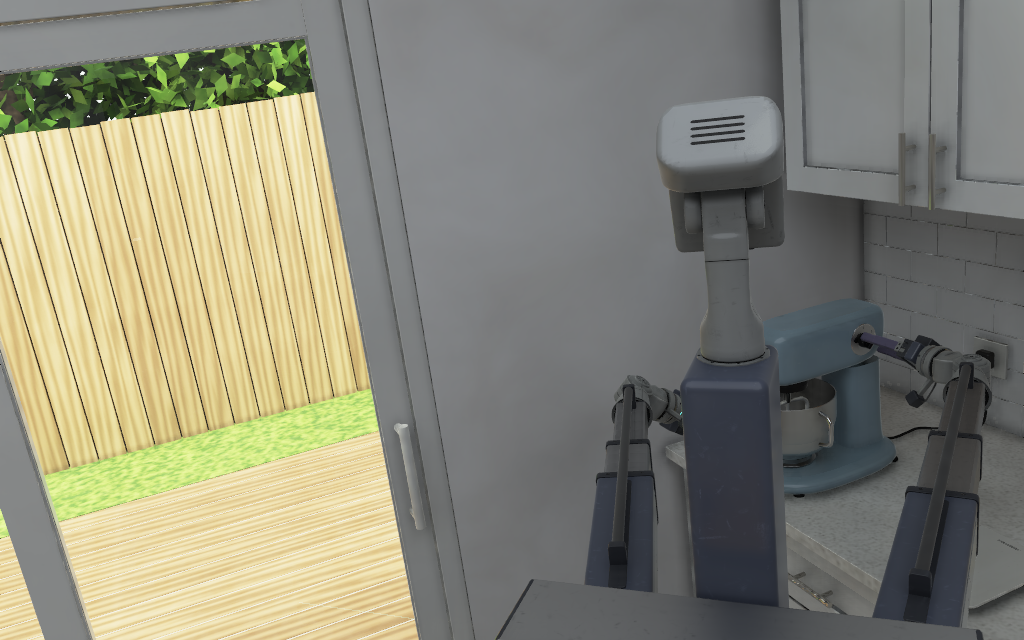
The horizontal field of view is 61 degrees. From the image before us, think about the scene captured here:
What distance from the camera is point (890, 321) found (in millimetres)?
2230

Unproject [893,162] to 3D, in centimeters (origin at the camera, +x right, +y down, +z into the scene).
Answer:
(74.5, -30.8, 170.3)

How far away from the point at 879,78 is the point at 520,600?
1.301 metres

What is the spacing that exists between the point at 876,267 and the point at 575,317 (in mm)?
845

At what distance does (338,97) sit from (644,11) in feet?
2.253

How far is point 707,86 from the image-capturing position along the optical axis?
1967 mm

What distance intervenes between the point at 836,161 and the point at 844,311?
31.8 centimetres

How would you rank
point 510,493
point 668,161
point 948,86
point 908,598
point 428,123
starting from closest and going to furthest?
point 668,161 < point 908,598 < point 948,86 < point 428,123 < point 510,493

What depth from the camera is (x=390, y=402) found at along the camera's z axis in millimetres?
1847

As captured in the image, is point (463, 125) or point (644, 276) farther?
point (644, 276)

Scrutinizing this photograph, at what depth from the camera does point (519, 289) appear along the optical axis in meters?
1.890

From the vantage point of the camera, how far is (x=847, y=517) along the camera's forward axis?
1736 millimetres

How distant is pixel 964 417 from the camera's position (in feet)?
4.567

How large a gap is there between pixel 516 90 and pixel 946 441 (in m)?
1.042

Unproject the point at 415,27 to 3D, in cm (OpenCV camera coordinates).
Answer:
(-18.6, -56.3, 167.9)

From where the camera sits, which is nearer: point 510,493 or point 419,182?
point 419,182

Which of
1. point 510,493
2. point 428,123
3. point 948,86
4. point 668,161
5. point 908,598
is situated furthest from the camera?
point 510,493

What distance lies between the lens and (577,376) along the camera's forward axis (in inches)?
78.65

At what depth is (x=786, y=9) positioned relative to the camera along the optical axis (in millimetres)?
1859

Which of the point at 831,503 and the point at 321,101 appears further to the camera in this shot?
the point at 831,503

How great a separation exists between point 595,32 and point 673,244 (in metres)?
0.510

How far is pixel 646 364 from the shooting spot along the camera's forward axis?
2067 millimetres

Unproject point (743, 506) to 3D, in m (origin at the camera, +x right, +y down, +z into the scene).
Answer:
(0.217, 0.175, 0.816)
